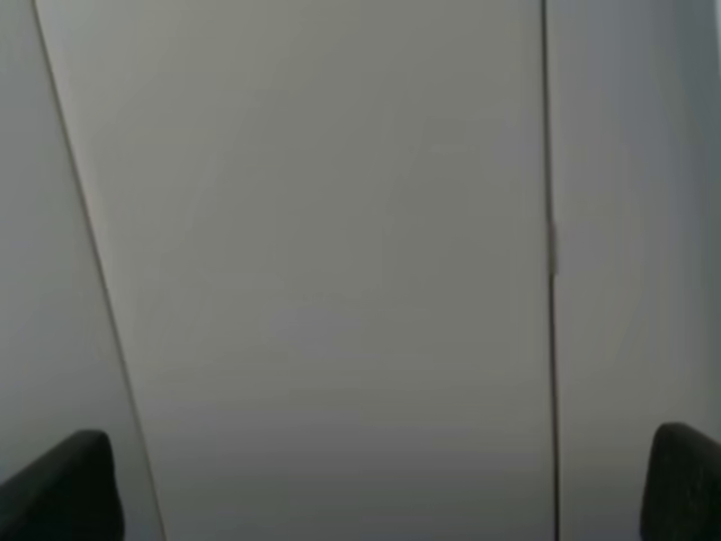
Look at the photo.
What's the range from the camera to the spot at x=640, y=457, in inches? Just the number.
23.7
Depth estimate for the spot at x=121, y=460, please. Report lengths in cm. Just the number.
60.1
